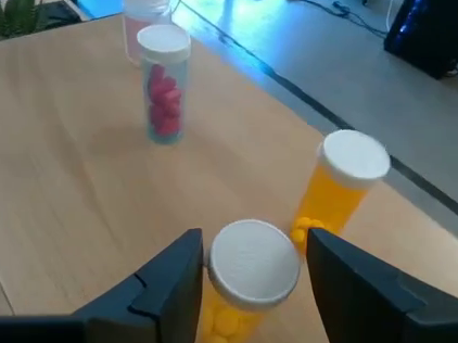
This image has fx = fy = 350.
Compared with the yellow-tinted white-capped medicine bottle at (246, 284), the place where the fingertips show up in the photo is higher.
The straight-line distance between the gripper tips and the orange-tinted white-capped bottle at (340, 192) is 0.044 metres.
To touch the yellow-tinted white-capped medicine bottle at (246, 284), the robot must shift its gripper 0.005 metres left, 0.003 metres down and 0.018 metres back.
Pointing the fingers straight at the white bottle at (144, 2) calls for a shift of 0.064 metres left and 0.085 metres up.
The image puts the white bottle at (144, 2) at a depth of 0.225 metres.
